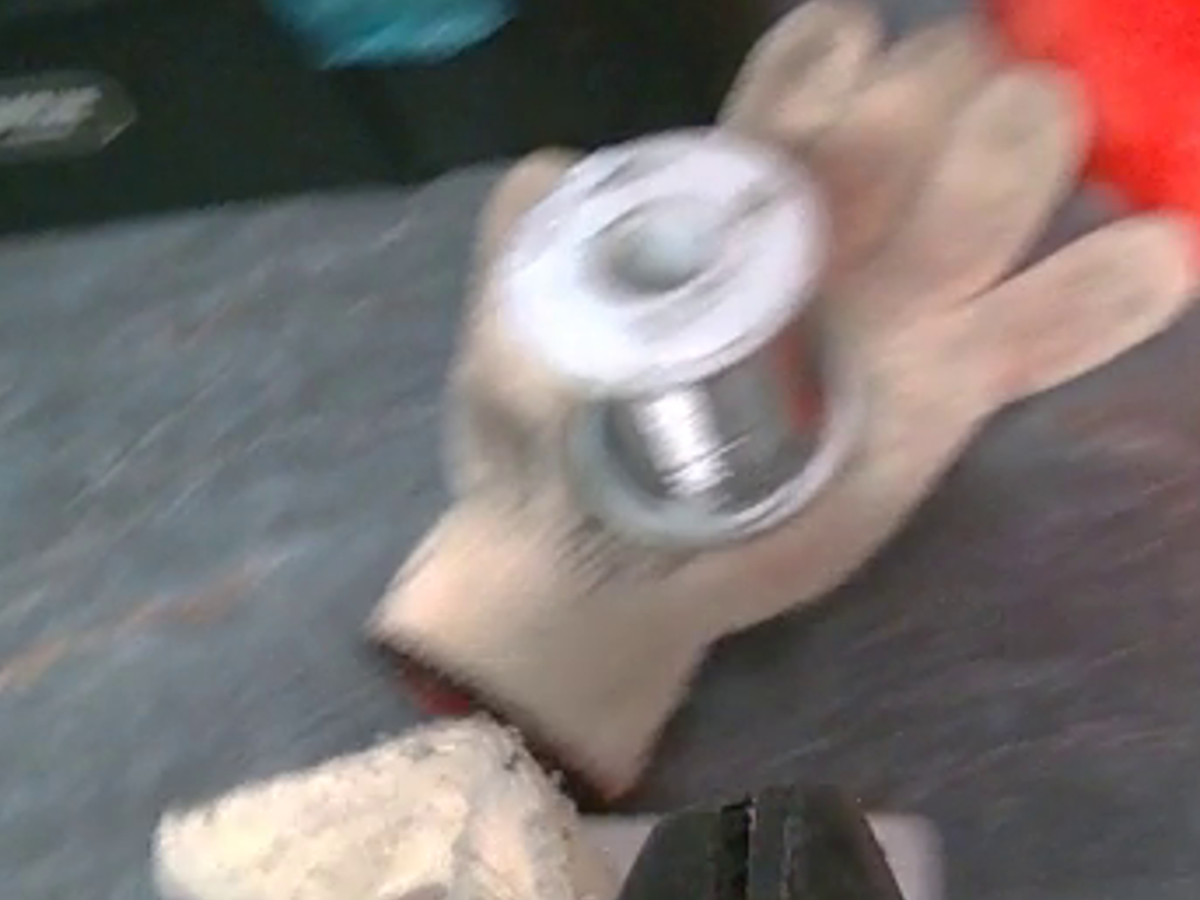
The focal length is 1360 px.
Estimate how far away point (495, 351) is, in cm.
33.2
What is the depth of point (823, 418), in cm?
30.2
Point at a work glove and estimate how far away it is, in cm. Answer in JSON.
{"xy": [942, 152], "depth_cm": 33.2}
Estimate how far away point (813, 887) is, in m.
0.075
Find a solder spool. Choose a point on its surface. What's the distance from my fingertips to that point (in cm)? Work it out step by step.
Where the fingertips would meet: pixel (723, 869), depth ≈ 9.6 cm
Solder spool: pixel (662, 274), depth ≈ 26.3 cm
Ahead = object depth − fingertip depth = 26.3 − 9.6 = 16.7 cm
Right of the fingertips ≈ -1.0 cm
Down from the fingertips ≈ -5.7 cm
Distance = √(ahead² + right² + down²) = √(16.7² + (-1.0)² + (-5.7)²) = 17.7 cm
